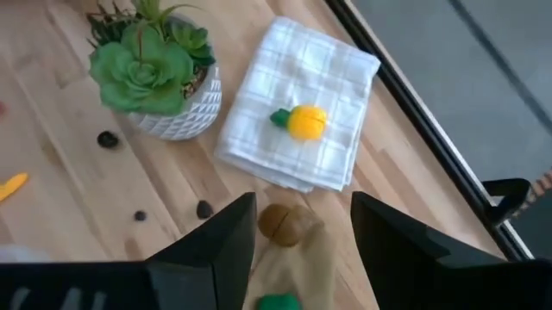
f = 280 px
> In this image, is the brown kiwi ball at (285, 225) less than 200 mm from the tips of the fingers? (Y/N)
N
